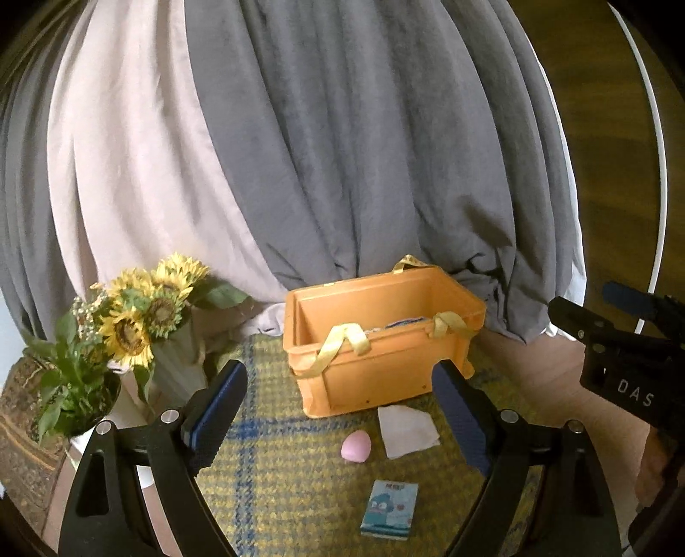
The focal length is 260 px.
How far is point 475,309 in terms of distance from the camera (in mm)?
347

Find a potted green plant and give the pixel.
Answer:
(73, 399)

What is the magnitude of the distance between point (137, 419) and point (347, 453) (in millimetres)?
301

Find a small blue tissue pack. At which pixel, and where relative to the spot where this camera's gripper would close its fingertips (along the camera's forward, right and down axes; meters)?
[390, 508], offset (0.075, 0.054, 0.197)

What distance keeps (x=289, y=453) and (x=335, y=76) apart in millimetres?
616

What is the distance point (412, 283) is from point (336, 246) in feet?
0.54

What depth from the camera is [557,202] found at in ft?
1.09

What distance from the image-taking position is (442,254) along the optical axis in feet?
1.80

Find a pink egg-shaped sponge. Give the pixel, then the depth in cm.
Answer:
[356,446], 29.2 cm

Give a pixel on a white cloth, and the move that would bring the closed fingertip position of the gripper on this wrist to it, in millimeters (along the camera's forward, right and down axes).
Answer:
(407, 431), offset (187, 94, 159)

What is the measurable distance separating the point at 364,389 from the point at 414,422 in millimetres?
89

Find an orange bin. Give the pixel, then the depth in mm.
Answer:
(377,343), 332 mm

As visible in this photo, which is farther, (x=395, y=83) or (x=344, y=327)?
(x=395, y=83)

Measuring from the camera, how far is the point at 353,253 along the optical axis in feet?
1.69

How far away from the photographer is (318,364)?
31.6cm

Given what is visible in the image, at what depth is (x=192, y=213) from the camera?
1.403 feet

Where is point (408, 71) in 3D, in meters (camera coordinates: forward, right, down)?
(0.361, 0.132, -0.418)

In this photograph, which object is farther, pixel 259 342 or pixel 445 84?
pixel 259 342

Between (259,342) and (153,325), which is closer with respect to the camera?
(153,325)

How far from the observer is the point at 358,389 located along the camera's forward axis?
1.208ft

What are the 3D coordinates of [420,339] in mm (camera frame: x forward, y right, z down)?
(337, 108, 66)

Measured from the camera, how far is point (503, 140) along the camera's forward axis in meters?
0.35
